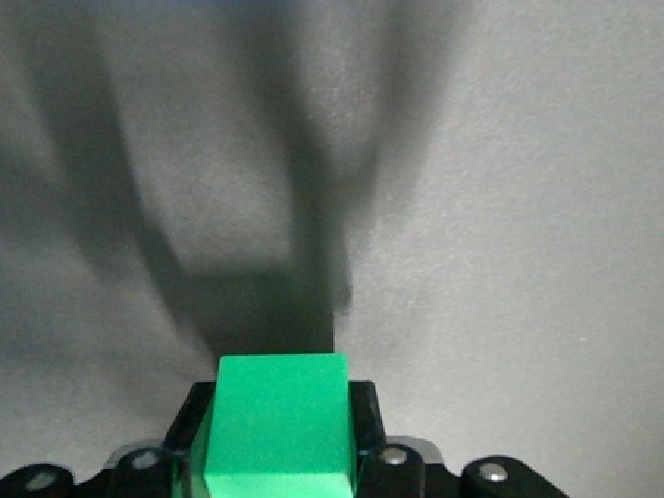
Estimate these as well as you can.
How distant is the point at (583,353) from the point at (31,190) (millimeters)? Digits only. 166
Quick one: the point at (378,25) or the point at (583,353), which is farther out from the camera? point at (583,353)
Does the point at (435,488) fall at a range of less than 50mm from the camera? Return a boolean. false
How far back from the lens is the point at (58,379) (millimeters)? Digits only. 175
